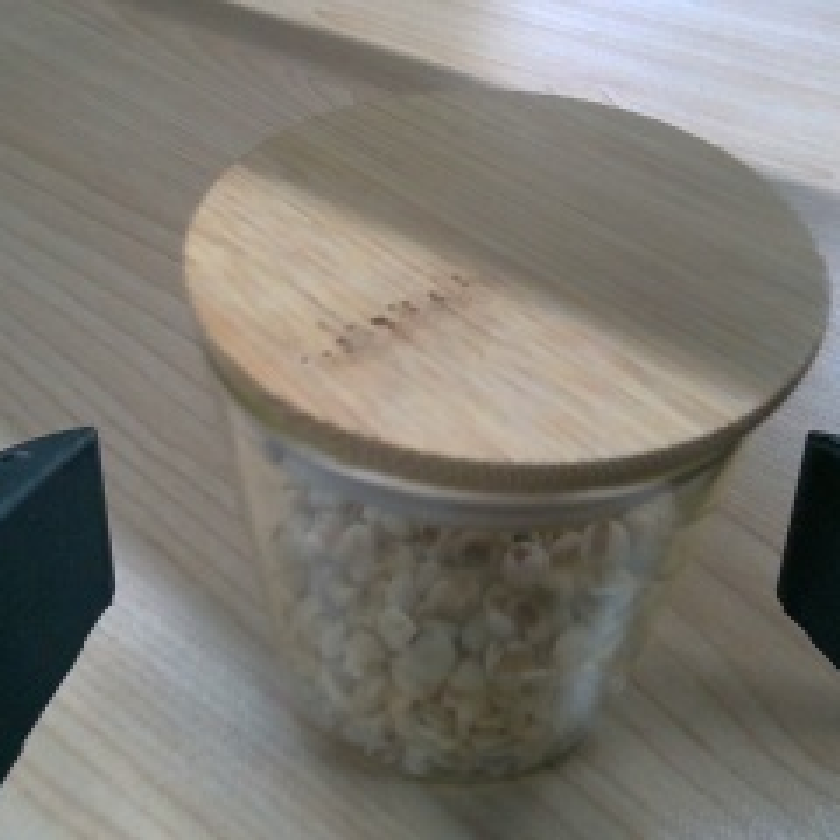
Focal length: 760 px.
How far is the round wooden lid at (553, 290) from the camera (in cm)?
7.5
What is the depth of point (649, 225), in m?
0.083
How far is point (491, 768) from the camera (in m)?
0.116
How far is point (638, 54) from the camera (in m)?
0.309
